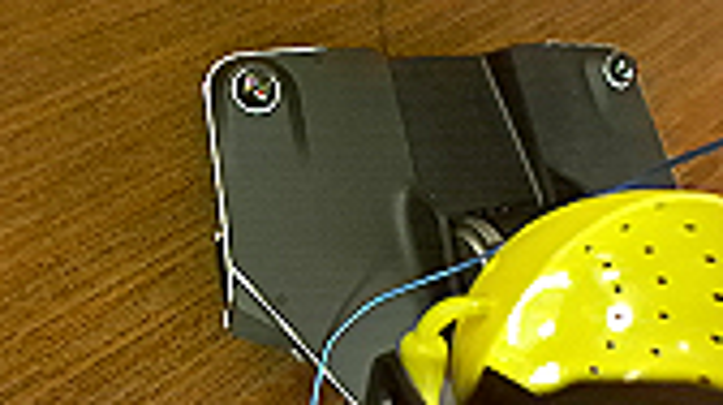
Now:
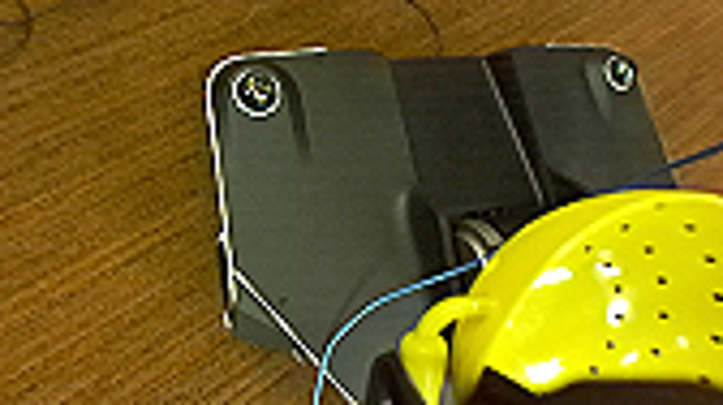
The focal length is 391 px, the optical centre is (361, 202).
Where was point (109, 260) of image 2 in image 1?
[55, 106]
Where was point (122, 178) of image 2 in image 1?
[70, 29]
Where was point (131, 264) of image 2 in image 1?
[77, 112]
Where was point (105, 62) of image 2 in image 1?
out of view
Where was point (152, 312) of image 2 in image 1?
[98, 159]
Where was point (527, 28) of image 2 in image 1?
out of view
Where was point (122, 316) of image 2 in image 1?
[67, 161]
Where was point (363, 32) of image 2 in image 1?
out of view
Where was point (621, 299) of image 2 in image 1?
moved
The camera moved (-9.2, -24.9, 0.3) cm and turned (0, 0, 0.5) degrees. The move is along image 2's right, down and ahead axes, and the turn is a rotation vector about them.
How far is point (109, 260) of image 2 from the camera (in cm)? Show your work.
Same point in image 1: (55, 106)
Lens distortion: small
Corrected for the turn = (55, 106) rotated by (0, 0, -0.5) degrees = (54, 109)
Disparity in y = 109 - 260 = -151 px
Pixels from centre = 109 - 202 = -93 px
Depth = (focal length * move down - pixels from centre * move ahead) / disparity = (391 * (-24.9) - (-93) * 0.3) / (-151) = (-9735.9 - (-27.9)) / (-151) = -9708 / (-151) = 64.3 cm
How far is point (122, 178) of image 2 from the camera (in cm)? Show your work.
Same point in image 1: (70, 29)
Lens distortion: small
Corrected for the turn = (70, 29) rotated by (0, 0, -0.5) degrees = (69, 32)
Disparity in y = 32 - 178 = -146 px
Pixels from centre = 32 - 202 = -170 px
Depth = (focal length * move down - pixels from centre * move ahead) / disparity = (391 * (-24.9) - (-170) * 0.3) / (-146) = (-9735.9 - (-51)) / (-146) = -9684.9 / (-146) = 66.3 cm
